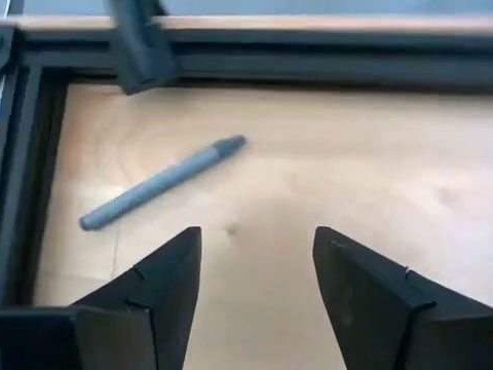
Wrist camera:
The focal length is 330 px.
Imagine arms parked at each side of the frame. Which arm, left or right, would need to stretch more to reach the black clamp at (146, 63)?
Right.
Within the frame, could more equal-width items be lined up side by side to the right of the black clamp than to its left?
Yes.
